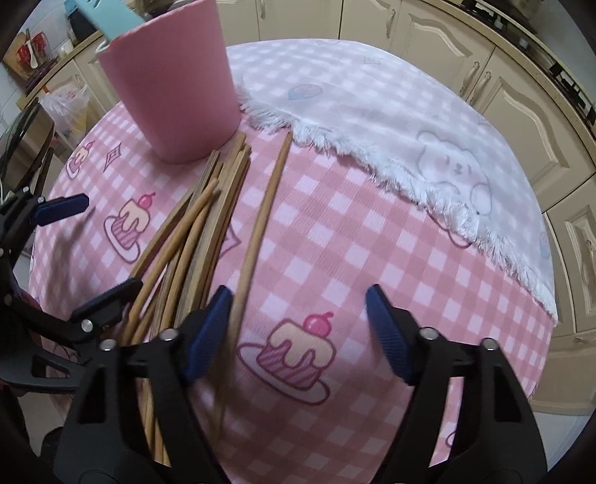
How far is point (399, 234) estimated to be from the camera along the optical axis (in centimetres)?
13.3

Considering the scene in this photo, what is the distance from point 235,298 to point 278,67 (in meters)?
0.222

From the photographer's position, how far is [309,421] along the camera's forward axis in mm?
93

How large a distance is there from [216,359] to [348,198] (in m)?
0.124

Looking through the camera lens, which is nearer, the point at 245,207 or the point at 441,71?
the point at 245,207

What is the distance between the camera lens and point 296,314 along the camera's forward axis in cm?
11.7

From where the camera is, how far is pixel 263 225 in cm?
13.4

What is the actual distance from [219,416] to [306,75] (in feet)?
0.923

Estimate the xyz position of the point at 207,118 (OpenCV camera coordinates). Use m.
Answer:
(-0.062, -0.073, 0.131)

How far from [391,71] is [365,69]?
3.2 centimetres

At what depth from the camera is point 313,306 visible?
0.118 m

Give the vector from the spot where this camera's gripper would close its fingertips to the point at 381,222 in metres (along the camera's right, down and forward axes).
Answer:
(0.048, -0.041, 0.007)

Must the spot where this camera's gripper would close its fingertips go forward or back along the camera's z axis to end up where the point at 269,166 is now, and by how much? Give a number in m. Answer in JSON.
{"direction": "forward", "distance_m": 0.021}

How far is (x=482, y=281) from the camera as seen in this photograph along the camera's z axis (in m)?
0.120

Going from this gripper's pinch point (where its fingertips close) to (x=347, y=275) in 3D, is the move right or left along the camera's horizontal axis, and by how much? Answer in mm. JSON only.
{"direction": "right", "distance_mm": 25}

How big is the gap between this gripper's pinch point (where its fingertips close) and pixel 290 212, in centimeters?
4.8

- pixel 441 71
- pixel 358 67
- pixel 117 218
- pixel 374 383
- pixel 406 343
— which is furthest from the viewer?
pixel 441 71

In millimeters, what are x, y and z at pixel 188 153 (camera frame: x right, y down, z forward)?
(-81, -54, 146)

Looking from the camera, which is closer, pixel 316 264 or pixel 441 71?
pixel 316 264

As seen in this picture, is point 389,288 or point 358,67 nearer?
point 389,288

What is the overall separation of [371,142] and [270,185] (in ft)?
0.260

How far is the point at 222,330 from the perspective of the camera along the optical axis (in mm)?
98

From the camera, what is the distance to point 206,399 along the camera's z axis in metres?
0.096

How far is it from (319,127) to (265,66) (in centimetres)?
11.8

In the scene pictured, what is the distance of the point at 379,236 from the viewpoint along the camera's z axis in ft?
0.434

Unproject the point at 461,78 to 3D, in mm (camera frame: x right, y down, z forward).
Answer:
(491, -460, 456)

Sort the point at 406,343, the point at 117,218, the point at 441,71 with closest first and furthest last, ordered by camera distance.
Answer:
the point at 406,343, the point at 117,218, the point at 441,71
